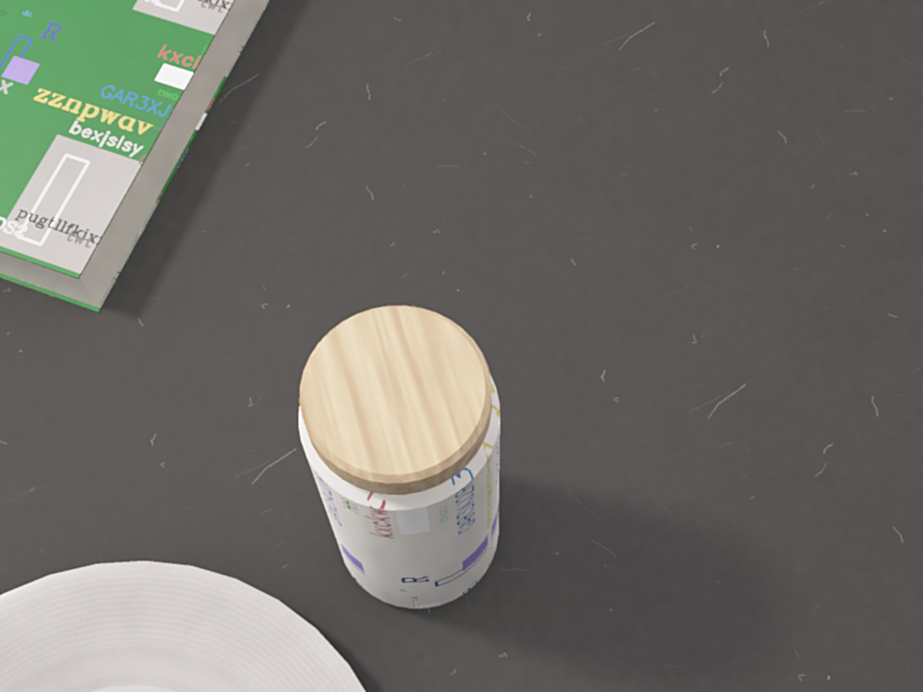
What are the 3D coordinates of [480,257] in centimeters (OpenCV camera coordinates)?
(0.8, -3.9, 60.5)

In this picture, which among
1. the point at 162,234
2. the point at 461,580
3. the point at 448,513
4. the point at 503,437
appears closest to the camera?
the point at 448,513

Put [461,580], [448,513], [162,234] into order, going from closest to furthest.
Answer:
[448,513], [461,580], [162,234]

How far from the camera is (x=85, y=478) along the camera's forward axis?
566mm

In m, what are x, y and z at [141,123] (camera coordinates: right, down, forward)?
(-0.140, -0.098, 0.599)

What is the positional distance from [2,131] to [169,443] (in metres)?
0.159

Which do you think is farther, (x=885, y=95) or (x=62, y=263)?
(x=885, y=95)

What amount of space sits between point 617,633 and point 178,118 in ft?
0.974

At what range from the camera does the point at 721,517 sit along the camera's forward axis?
0.553 metres

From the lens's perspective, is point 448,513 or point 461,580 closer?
point 448,513

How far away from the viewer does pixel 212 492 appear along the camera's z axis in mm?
562

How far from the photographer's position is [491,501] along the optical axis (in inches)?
18.62

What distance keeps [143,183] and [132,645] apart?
20.2cm

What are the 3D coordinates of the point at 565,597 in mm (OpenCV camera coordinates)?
(41, 100, 540)

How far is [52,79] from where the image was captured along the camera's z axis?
61.0 cm

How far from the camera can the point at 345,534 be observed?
0.473m

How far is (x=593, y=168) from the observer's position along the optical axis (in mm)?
623

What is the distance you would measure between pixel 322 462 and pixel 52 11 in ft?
1.024

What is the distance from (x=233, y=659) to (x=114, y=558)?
0.069 metres

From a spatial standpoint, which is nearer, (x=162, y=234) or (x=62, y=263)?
(x=62, y=263)

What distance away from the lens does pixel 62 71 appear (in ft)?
2.006

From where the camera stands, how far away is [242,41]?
0.655 metres

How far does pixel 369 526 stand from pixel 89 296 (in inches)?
8.35
